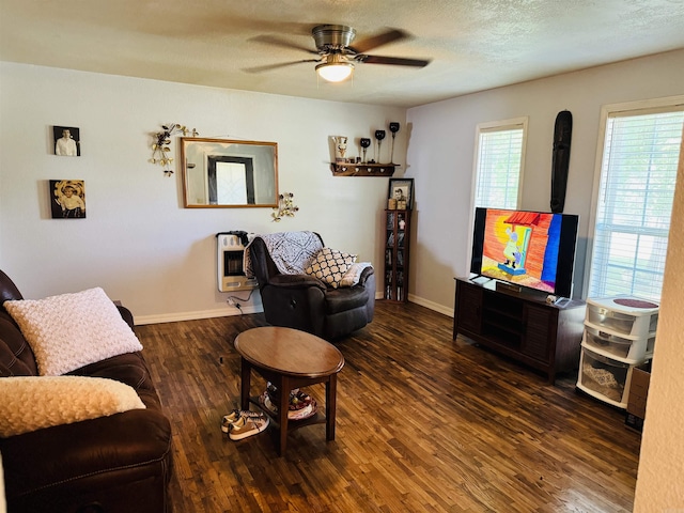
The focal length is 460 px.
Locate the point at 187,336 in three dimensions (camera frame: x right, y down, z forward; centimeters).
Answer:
(-144, 74, 426)

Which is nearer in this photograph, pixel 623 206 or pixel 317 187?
pixel 623 206

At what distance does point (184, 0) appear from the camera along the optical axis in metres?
2.33

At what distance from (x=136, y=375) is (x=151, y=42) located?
7.19 feet

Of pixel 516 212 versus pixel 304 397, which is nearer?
pixel 304 397

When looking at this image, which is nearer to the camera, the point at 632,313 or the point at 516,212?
the point at 632,313

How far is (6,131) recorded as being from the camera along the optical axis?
150 inches

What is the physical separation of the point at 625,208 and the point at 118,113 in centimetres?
431

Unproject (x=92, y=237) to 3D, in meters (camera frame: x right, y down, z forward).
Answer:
(-2.30, -0.17, 4.23)

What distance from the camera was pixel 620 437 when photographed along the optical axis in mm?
2664

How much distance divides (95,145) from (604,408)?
457 centimetres

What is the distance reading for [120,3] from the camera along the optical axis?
239cm

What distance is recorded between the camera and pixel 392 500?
2096 mm

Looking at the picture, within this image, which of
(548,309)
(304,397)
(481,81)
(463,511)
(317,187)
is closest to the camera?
(463,511)

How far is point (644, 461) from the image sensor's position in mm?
664

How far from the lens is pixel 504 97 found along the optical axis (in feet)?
14.1

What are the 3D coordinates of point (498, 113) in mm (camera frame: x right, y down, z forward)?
(1497, -1364, 4375)

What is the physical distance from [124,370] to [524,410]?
2.41 metres

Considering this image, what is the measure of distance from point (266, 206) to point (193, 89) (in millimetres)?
1350

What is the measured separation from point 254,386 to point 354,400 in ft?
2.41

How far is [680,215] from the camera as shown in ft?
1.92

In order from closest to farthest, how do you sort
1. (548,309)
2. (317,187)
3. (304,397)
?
1. (304,397)
2. (548,309)
3. (317,187)

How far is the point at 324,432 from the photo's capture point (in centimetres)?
267
